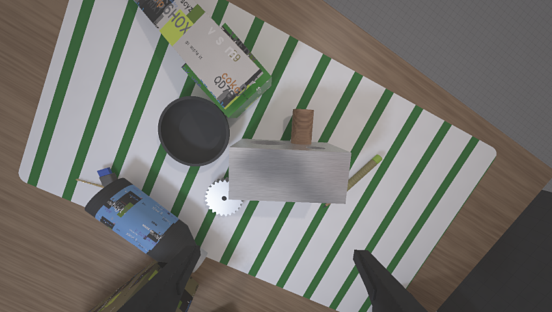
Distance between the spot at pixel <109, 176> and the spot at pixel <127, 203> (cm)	6.3
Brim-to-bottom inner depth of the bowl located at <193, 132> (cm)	2.4
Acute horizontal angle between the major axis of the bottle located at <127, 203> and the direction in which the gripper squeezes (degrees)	41
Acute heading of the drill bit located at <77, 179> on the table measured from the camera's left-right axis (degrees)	18
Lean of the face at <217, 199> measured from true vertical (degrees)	90
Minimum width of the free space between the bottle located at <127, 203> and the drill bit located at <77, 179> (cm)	0.8
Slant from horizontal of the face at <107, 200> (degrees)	29
